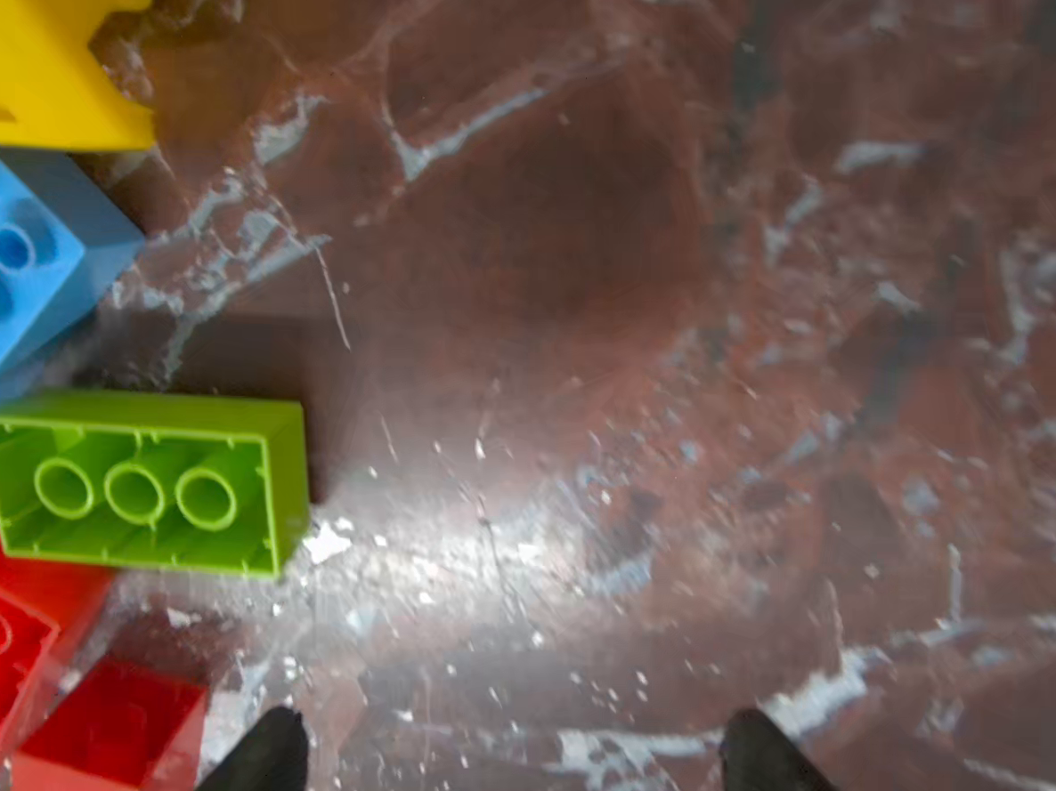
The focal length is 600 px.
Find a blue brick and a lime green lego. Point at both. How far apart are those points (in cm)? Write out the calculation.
Blue brick: at (3, 245), depth ≈ 11.8 cm
Lime green lego: at (127, 479), depth ≈ 13.5 cm
Difference across the image ≈ 4.7 cm
Depth difference = 13.5 − 11.8 = 1.7 cm
Straight-line distance = √(difference across the image² + depth difference²) = √(4.7² + 1.7²) = 5.0 cm
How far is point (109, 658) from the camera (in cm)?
17.4
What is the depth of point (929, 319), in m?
0.128
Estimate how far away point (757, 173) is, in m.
0.122
